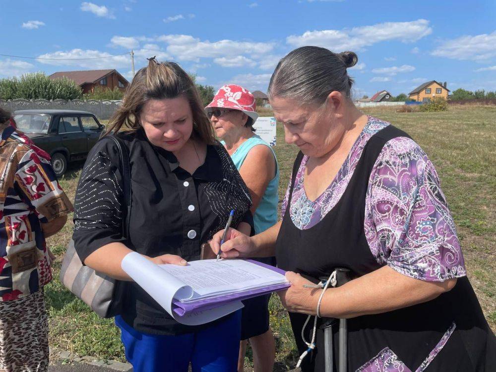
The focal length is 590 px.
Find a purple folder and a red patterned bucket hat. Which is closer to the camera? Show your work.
Purple folder: at (228, 297), depth ≈ 171.0 cm
Red patterned bucket hat: at (235, 100), depth ≈ 272.9 cm
Depths: 171.0 < 272.9
Answer: purple folder
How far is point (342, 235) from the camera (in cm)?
170.4
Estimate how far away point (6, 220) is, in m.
2.322
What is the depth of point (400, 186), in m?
1.624
